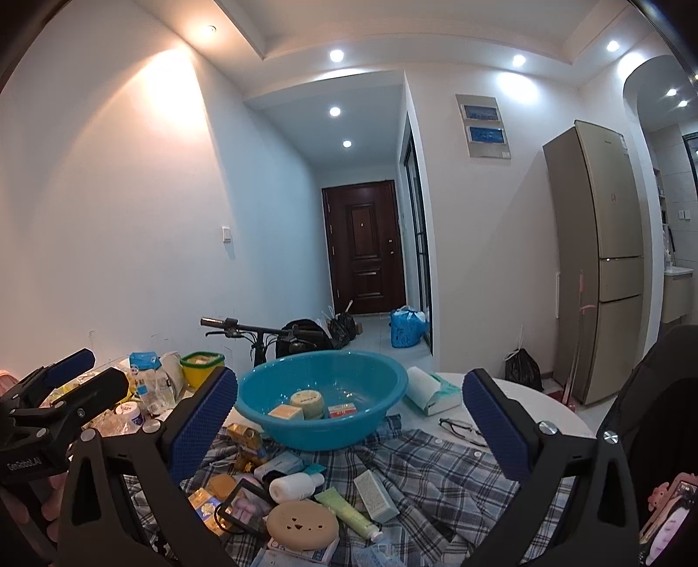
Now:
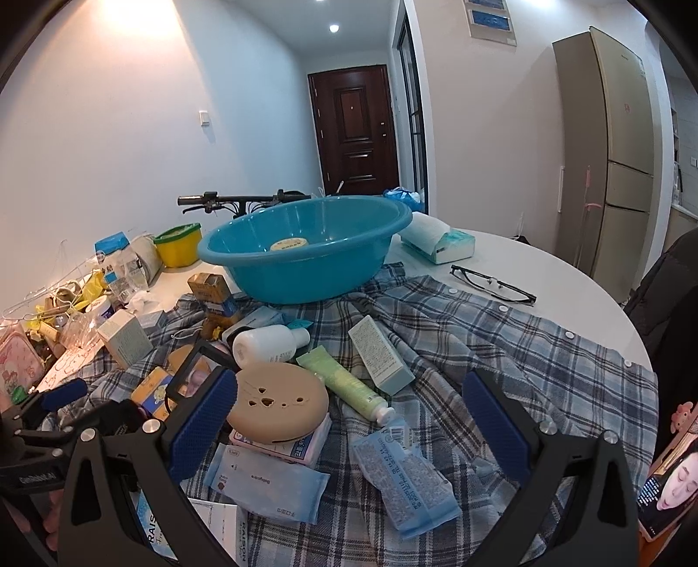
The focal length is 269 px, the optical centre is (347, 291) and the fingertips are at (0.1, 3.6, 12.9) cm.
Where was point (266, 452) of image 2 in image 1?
[295, 555]
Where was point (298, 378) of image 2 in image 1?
[318, 512]
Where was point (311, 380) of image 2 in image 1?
[327, 514]
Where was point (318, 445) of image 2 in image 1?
[330, 553]
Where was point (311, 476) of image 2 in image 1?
out of view
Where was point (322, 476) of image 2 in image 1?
out of view
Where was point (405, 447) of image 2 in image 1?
[387, 555]
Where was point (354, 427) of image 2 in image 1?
[355, 543]
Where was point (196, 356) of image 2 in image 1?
[238, 489]
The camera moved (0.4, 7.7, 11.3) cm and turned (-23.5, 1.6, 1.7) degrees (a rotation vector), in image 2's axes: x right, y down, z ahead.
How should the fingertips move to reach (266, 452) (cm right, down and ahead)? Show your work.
In image 1: (295, 555)
Lens distortion: too large to triangulate
Depth ~ 16.7 cm
Right of the camera ~ -6.0 cm
Down from the camera ~ 12.0 cm
Offset = (right, down, depth) - fingertips = (-6.0, 12.0, 16.7) - (0.1, 3.6, 12.9) = (-6.1, 8.4, 3.8) cm
Between the fingers? no
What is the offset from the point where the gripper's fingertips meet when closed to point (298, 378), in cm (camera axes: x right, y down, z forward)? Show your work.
In image 1: (318, 512)
Lens distortion: too large to triangulate
Depth ~ 20.4 cm
Right of the camera ~ -4.0 cm
Down from the camera ~ 6.9 cm
Offset = (right, down, depth) - fingertips = (-4.0, 6.9, 20.4) - (0.1, 3.6, 12.9) = (-4.1, 3.3, 7.5) cm
Between the fingers? no
